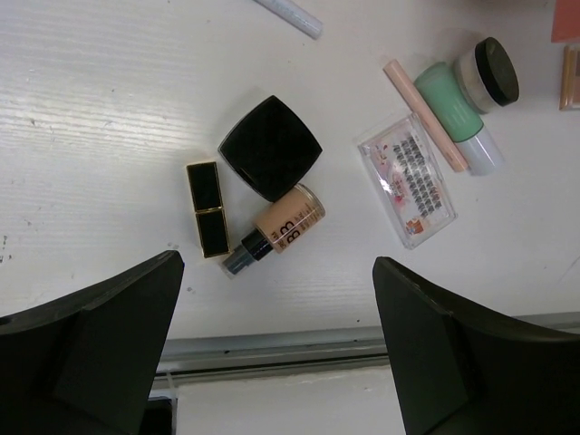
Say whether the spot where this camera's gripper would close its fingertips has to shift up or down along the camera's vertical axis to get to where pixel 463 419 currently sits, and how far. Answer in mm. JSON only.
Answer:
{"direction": "down", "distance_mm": 25}

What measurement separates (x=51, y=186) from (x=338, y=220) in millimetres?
234

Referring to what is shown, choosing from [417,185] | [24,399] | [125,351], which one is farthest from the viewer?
[417,185]

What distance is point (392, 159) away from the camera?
1.111 feet

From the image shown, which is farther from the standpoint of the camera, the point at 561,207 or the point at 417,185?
the point at 561,207

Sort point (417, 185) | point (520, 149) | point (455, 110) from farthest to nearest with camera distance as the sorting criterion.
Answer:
1. point (520, 149)
2. point (417, 185)
3. point (455, 110)

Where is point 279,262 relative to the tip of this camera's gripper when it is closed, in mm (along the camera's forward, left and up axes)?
(173, 3, -21)

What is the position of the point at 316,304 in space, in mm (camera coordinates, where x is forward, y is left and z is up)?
(341, -26, -80)

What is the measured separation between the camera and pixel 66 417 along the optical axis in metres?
0.077

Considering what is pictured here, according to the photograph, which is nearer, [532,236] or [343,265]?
[343,265]

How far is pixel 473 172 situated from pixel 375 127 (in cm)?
12.5

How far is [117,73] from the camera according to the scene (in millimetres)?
261

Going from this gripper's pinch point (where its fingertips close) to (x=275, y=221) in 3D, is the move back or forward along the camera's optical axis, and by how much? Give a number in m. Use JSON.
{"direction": "forward", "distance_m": 0.134}

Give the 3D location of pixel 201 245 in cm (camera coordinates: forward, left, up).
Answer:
(28.0, 6.9, -1.9)

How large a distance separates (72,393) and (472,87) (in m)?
0.348

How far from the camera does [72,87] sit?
0.833 feet

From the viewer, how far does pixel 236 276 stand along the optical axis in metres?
0.312

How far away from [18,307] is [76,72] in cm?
18.1

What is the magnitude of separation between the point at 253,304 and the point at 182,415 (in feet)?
0.376

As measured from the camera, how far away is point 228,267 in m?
0.287

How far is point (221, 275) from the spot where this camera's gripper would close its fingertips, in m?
0.171

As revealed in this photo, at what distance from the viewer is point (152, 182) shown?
28.0 centimetres

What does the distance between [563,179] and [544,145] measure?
0.174 feet

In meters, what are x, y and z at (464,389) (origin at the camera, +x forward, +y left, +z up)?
(0.072, -0.036, -0.034)

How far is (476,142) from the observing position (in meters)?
0.333

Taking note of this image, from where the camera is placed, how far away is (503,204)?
38.8 cm
